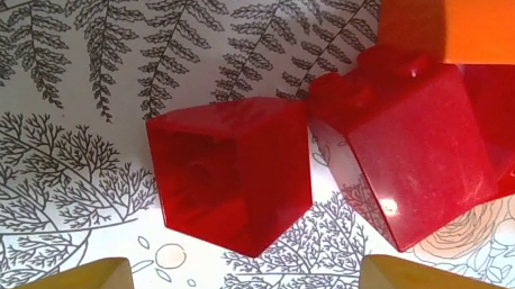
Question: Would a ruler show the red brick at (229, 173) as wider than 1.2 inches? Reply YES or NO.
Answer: YES

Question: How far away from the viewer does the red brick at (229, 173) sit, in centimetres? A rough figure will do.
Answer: About 11 centimetres

